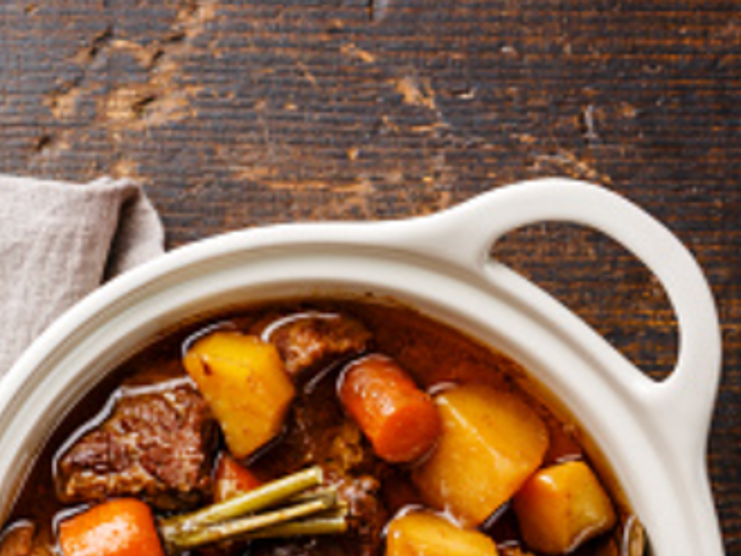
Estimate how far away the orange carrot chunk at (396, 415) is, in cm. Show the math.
Edges: (355, 360), (424, 457)
Real size ≈ 3.5 cm
Apparent size = √((424 − 355)² + (457 − 360)²) = 119 px
Focal length ≈ 2910 px
Distance = focal length × real size / apparent size = 2910 × 3.5 / 119 = 85.6 cm
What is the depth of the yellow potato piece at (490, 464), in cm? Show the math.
Edges: (479, 384), (479, 526)
Real size ≈ 4.2 cm
Apparent size = 526 − 384 = 142 px
Distance = focal length × real size / apparent size = 2910 × 4.2 / 142 = 86.1 cm
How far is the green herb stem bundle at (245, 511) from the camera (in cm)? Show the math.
Edges: (159, 525), (342, 503)
Real size ≈ 5.4 cm
Apparent size = √((342 − 159)² + (525 − 503)²) = 184 px
Distance = focal length × real size / apparent size = 2910 × 5.4 / 184 = 85.4 cm
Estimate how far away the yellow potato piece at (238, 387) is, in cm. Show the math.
Edges: (205, 334), (265, 446)
Real size ≈ 3.7 cm
Apparent size = √((265 − 205)² + (446 − 334)²) = 127 px
Distance = focal length × real size / apparent size = 2910 × 3.7 / 127 = 84.8 cm
